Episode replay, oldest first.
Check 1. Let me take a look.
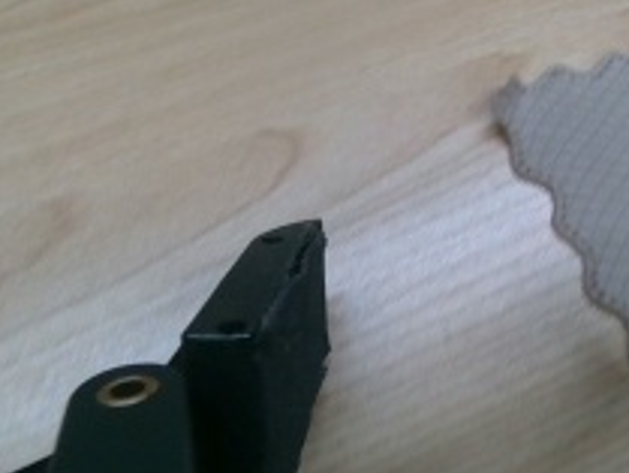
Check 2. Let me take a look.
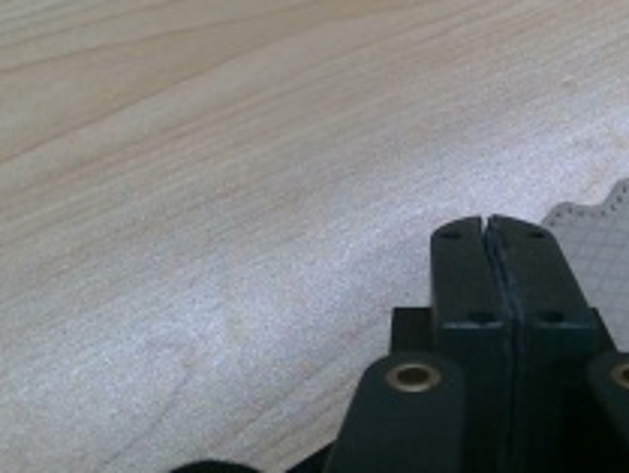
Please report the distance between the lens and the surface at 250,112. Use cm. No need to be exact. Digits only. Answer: 13
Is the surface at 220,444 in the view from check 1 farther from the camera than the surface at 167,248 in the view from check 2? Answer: no
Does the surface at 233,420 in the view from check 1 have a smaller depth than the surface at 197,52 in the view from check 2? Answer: yes
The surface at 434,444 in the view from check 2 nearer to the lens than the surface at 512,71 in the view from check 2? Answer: yes
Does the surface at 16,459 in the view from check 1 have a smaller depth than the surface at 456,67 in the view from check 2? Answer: yes
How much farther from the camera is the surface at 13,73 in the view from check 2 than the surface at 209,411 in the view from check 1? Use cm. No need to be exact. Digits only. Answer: 7
